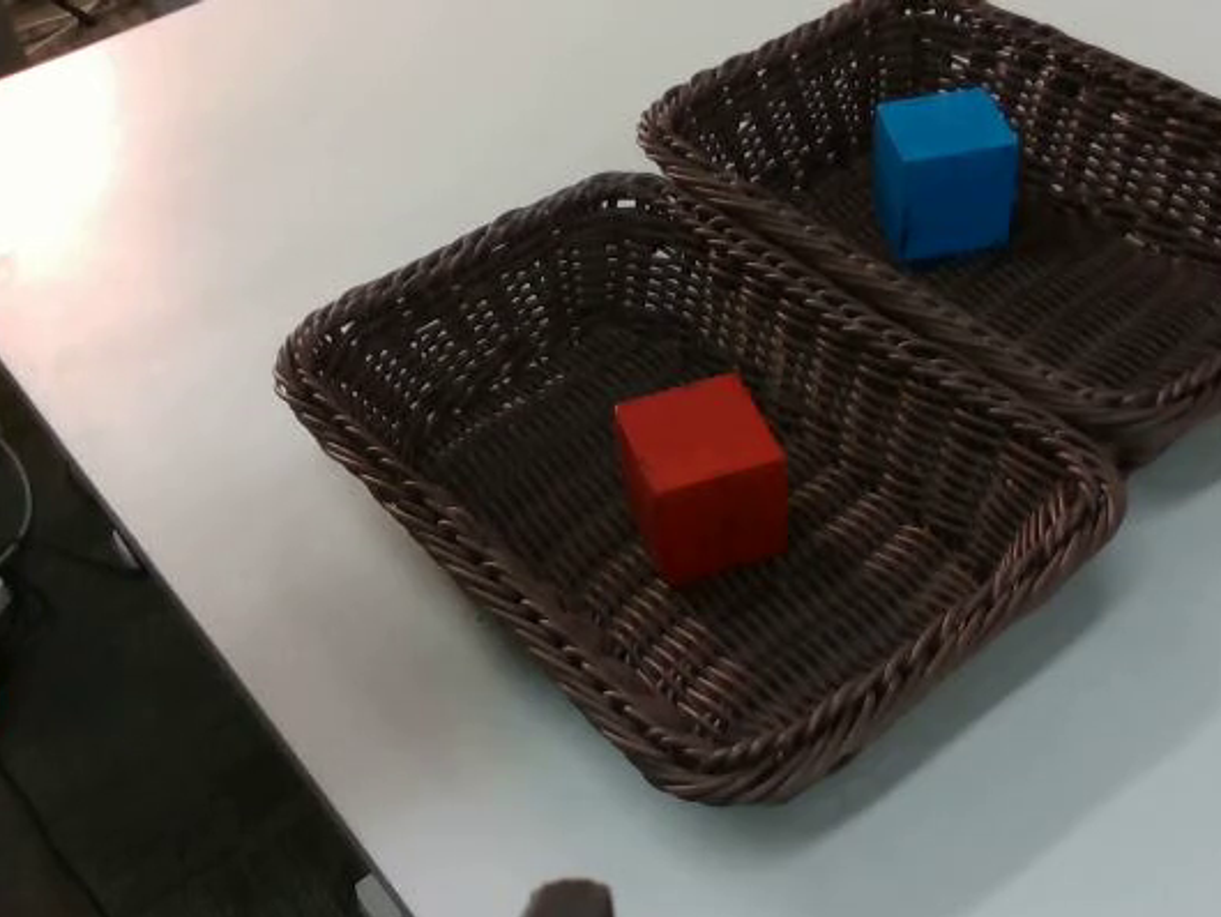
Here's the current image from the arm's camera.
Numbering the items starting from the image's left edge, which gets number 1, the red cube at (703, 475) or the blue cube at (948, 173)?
the red cube
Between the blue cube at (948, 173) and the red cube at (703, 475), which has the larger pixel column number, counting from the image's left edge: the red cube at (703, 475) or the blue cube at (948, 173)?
the blue cube
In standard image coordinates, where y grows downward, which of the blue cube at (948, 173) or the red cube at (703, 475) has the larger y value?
the red cube
